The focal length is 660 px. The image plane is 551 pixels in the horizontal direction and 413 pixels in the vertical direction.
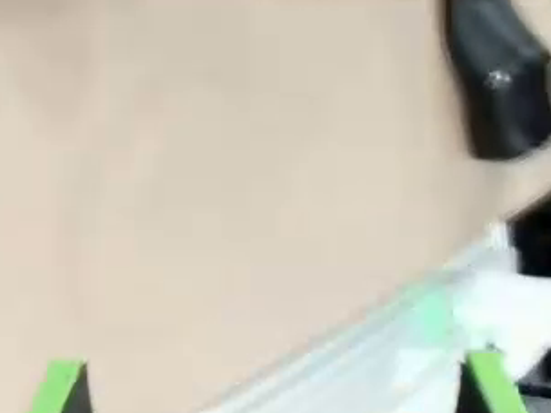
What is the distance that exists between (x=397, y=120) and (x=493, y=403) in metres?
0.599

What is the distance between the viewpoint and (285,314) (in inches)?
22.44

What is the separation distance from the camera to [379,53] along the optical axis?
0.669 metres

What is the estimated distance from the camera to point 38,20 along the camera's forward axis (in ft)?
1.316

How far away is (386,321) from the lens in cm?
92.0

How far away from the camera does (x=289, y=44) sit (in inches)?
22.48

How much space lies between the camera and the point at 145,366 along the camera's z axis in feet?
1.521

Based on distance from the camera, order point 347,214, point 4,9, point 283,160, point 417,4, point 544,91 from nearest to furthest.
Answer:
point 4,9 < point 283,160 < point 347,214 < point 417,4 < point 544,91

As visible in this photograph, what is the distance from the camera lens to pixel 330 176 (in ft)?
2.010

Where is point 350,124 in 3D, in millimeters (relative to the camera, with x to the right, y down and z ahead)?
(74, -80, 637)

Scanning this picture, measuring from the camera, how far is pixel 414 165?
718mm

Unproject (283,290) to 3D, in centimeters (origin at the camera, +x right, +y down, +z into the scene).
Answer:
(0.7, 7.3, 56.7)

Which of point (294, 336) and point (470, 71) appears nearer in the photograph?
point (294, 336)

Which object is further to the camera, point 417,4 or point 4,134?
point 417,4

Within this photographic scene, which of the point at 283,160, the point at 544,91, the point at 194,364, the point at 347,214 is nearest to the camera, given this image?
the point at 194,364

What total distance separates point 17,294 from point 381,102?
16.73 inches

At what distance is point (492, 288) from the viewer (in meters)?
1.094

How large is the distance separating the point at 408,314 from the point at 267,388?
0.301 metres

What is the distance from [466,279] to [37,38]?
2.850 ft

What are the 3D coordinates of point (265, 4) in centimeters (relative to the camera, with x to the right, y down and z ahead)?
(-0.9, -17.5, 55.1)

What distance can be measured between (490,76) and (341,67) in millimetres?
236

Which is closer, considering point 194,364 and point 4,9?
point 4,9

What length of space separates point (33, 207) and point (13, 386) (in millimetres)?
117
